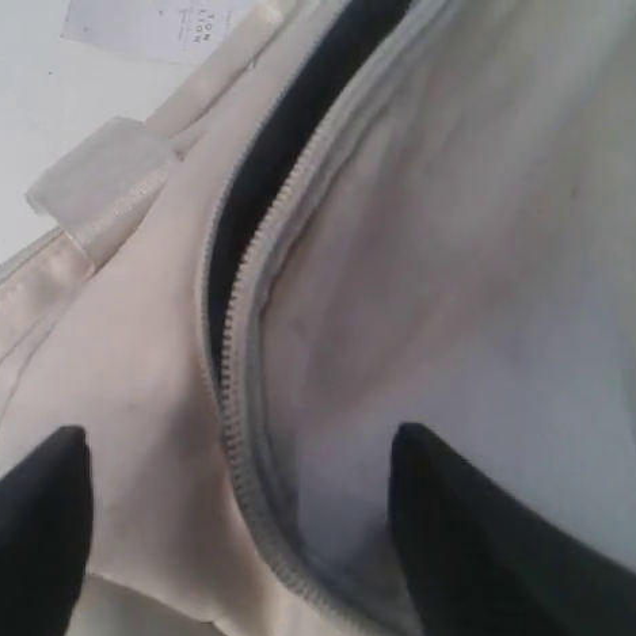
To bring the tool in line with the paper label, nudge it left.
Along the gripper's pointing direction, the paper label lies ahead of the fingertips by 328 mm.
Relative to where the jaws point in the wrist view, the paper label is 79 mm up.
